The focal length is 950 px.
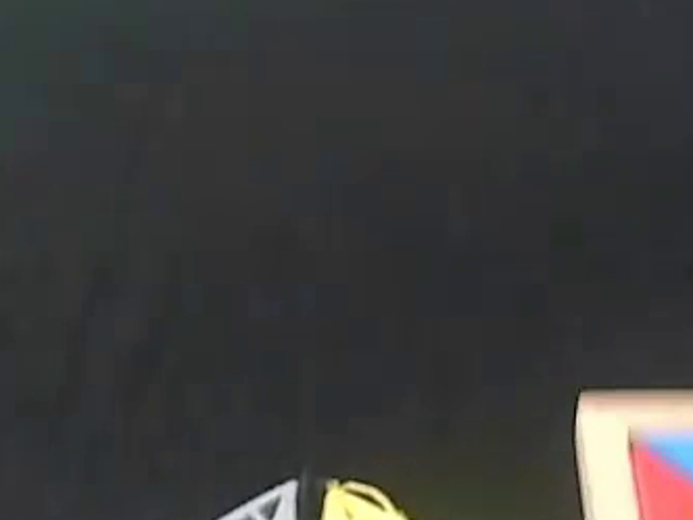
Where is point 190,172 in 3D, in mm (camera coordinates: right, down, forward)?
(-47, -26, 293)

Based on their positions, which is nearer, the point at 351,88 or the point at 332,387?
the point at 332,387

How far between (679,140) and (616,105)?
0.92 inches

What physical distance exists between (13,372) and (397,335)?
0.10 m

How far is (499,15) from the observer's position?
1.084 feet

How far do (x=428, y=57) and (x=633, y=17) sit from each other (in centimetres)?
6.9

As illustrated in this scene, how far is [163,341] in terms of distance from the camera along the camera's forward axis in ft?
0.81

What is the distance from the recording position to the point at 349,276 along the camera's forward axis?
0.26 meters

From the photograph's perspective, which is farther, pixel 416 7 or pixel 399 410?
pixel 416 7

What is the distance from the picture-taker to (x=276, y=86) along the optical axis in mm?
319

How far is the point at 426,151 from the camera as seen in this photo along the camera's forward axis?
28.8 centimetres

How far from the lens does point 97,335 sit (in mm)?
250

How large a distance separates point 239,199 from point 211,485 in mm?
97

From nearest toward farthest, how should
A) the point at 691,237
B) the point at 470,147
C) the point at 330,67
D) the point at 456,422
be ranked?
the point at 456,422 → the point at 691,237 → the point at 470,147 → the point at 330,67

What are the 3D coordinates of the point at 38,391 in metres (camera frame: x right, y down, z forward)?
(-0.077, 0.033, 0.238)

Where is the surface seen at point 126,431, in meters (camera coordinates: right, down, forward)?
(-0.053, 0.041, 0.227)

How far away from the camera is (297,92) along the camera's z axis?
12.40 inches

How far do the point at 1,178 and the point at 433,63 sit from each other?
14.2cm

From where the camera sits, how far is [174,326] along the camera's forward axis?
0.25 metres

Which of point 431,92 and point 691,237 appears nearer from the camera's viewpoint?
point 691,237

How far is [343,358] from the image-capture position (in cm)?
23.7

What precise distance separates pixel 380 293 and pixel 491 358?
0.04 metres

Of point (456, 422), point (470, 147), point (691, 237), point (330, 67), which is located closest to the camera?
point (456, 422)
